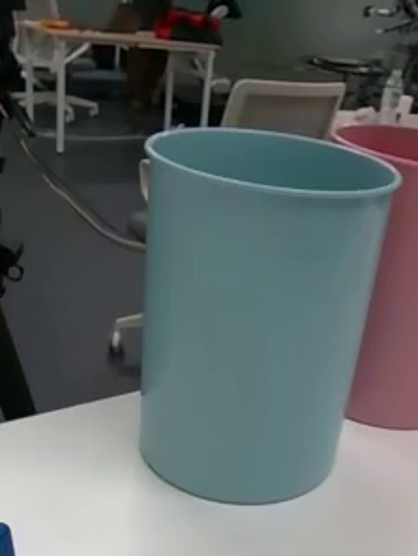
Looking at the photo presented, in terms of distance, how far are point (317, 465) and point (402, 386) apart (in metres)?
0.11

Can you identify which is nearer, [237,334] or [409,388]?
[237,334]

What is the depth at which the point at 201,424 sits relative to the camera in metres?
0.43

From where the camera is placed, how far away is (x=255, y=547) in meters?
0.42

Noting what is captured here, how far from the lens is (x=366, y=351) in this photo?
0.54 metres

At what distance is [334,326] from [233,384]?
0.219 feet

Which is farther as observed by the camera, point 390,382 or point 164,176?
point 390,382

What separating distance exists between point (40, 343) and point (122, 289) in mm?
597

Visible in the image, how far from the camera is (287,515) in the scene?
1.474 feet

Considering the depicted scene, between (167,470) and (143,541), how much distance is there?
5.7 centimetres

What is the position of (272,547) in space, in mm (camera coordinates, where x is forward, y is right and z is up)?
(420, 37, -158)

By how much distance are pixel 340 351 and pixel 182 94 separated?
4846 millimetres

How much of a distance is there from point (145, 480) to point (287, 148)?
0.797 feet

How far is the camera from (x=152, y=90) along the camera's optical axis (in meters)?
5.05

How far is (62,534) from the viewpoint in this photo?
0.42 m

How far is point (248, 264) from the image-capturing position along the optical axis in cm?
38.3

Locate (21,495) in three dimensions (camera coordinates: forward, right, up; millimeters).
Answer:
(447, -111, -131)

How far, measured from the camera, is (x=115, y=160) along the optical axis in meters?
4.55

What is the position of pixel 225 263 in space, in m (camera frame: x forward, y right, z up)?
(0.385, 0.009, 0.007)

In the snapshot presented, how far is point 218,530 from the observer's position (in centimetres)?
43.0
